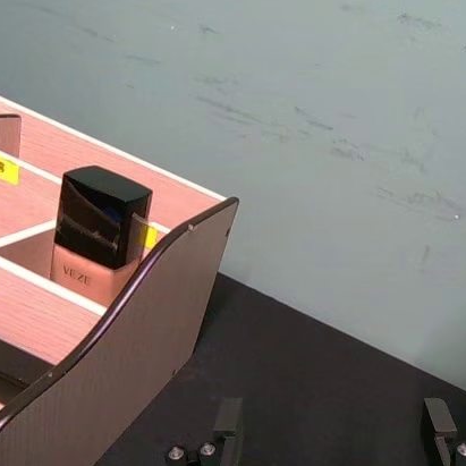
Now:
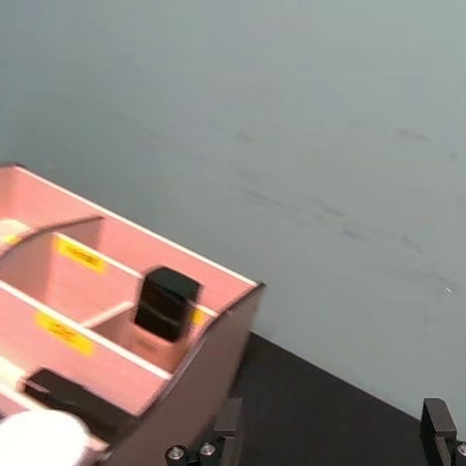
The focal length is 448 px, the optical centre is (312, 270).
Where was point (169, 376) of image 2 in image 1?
[105, 311]
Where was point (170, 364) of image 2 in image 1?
[109, 297]
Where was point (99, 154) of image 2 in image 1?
[24, 60]
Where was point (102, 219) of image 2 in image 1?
[16, 117]
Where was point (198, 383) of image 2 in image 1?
[152, 324]
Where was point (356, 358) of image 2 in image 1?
[346, 302]
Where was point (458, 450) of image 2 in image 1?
on the gripper
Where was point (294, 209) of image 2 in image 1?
[270, 122]
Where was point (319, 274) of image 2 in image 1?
[302, 203]
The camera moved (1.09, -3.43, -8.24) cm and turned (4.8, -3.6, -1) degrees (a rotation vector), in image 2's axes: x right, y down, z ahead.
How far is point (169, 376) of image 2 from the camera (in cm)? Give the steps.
In image 1: (105, 311)
Lens distortion: small
Corrected for the turn = (105, 311) rotated by (-4.8, 3.6, 1) degrees = (135, 344)
Parallax in x = 135 - 169 = -34 px
Pixels from centre = 135 - 312 = -177 px
Depth = (focal length * move right - pixels from centre * move ahead) / parallax = (448 * 1.09 - (-177) * (-8.24)) / (-34) = (488.32 - 1458.48) / (-34) = -970.16 / (-34) = 28.5 cm
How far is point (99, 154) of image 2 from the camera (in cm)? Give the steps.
In image 1: (24, 60)
Lens distortion: small
Corrected for the turn = (24, 60) rotated by (-4.8, 3.6, 1) degrees = (74, 106)
Parallax in y = 106 - 154 = -48 px
Pixels from centre = 106 - 270 = -164 px
Depth = (focal length * move down - pixels from centre * move ahead) / parallax = (448 * (-3.43) - (-164) * (-8.24)) / (-48) = (-1536.64 - 1351.36) / (-48) = -2888 / (-48) = 60.2 cm
